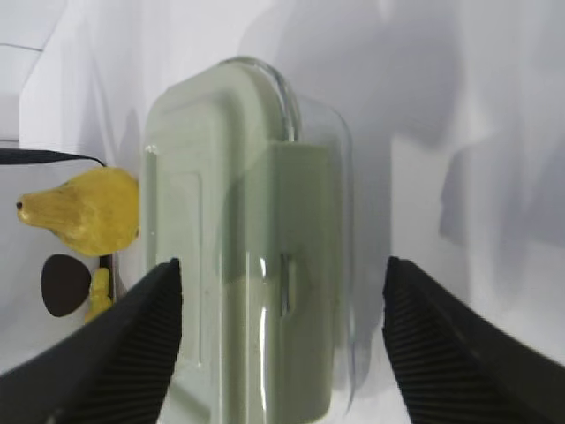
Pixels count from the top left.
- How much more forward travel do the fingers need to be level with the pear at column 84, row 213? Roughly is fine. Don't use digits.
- One hundred eighty-seven millimetres.
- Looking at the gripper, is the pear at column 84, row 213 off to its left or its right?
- Left.
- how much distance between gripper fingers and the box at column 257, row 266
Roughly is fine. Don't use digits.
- Thirteen millimetres.
